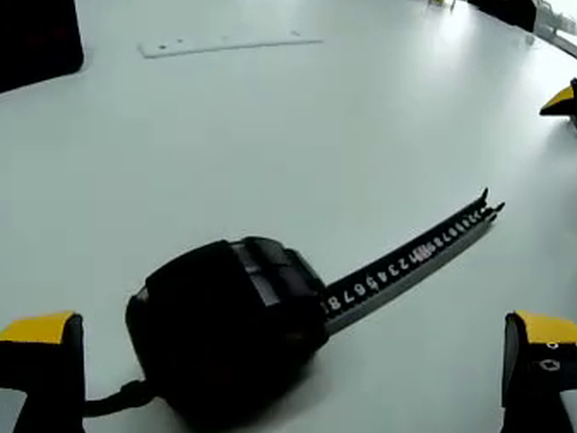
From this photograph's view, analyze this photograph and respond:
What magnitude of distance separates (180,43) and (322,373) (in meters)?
0.465

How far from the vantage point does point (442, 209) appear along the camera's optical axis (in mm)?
306

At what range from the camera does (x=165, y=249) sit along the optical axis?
0.233 meters

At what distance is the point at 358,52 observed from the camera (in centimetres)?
56.0

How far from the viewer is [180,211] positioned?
0.258m

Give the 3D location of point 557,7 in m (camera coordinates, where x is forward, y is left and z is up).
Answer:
(3.349, -3.748, 2.704)

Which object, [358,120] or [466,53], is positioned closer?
[358,120]

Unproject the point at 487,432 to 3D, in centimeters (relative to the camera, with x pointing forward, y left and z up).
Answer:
(16.9, -11.5, -13.9)

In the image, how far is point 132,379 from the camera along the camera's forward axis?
16.7 centimetres

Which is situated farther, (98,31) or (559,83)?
(559,83)

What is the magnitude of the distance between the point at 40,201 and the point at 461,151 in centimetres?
42.5

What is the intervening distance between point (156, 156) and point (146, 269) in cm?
11.6

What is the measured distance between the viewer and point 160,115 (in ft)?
1.102

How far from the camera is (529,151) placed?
0.416 metres

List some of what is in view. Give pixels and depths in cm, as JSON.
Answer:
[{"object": "table", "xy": [348, 94], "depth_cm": 43.2}, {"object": "blade", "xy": [413, 252], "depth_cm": 24.6}, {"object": "case", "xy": [226, 326], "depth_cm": 11.9}]

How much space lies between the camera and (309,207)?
0.284 metres

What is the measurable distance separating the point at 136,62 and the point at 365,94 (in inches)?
11.95

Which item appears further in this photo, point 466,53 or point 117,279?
point 466,53
